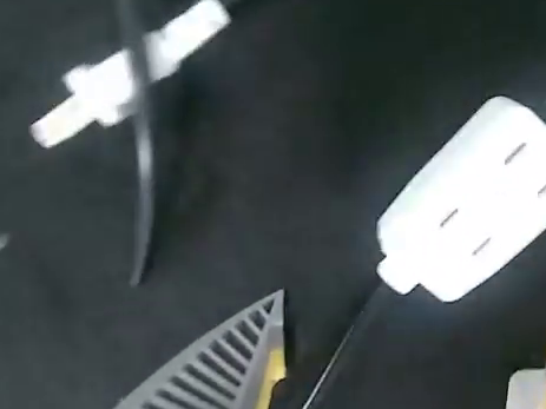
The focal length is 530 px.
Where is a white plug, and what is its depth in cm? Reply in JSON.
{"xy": [504, 178], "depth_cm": 13.2}
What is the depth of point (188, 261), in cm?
16.0
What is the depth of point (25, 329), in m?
0.171
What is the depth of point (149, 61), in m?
0.123
